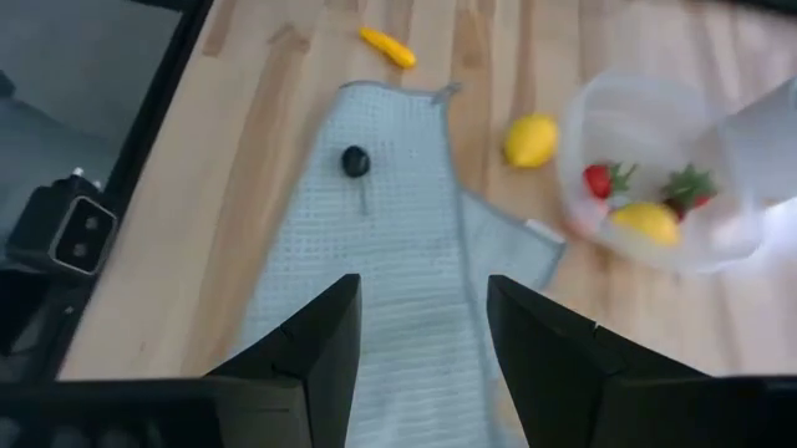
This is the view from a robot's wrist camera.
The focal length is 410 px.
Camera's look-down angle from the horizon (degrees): 67
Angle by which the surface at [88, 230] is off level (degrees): 86
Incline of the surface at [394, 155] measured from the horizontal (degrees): 3
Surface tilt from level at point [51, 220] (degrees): 5
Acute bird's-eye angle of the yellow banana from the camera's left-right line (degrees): 37
